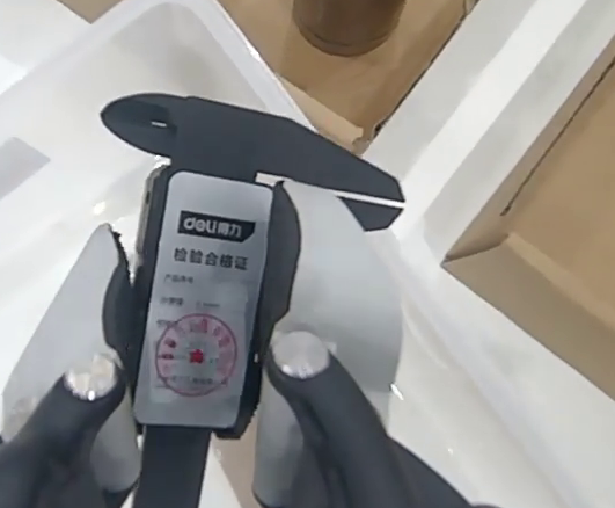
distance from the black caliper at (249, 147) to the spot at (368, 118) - 16.2 centimetres
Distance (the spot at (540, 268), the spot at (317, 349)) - 13.1 centimetres
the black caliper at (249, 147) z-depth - 11.8 centimetres
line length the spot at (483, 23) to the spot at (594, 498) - 21.9 centimetres
